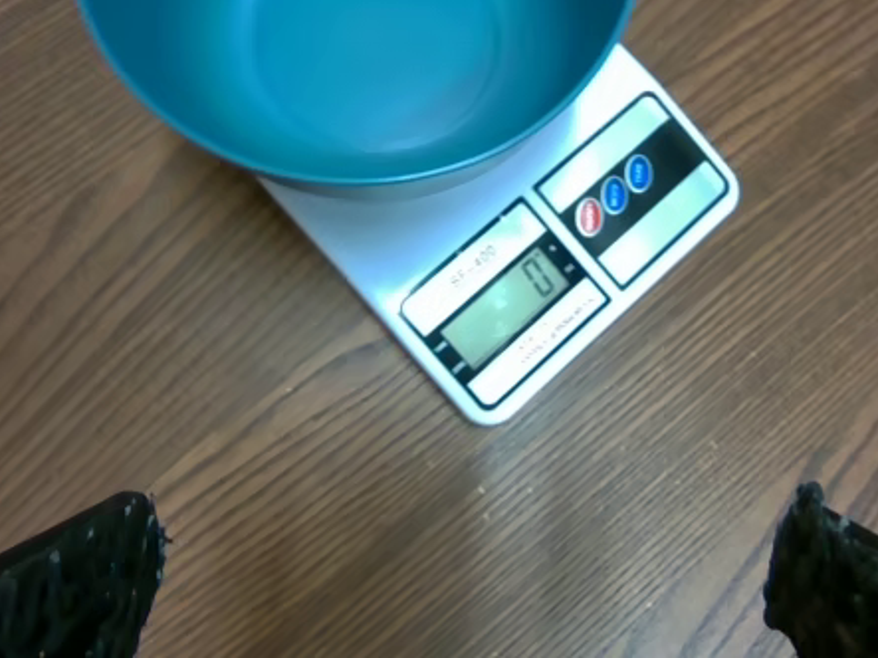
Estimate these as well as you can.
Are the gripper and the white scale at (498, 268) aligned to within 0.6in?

nope

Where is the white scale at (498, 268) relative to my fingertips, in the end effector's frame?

right 0.4in; down 1.1in; forward 6.5in

